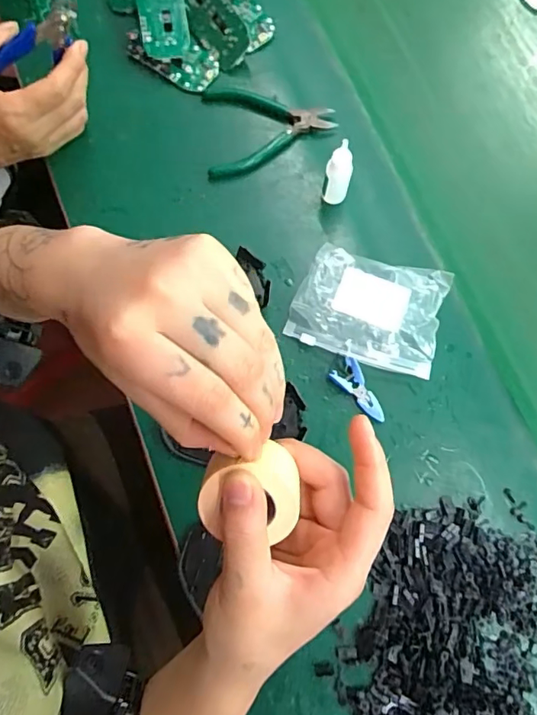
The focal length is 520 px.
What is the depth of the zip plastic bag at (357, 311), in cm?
43.5
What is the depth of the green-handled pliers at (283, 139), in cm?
48.4
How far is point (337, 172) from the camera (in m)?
0.43
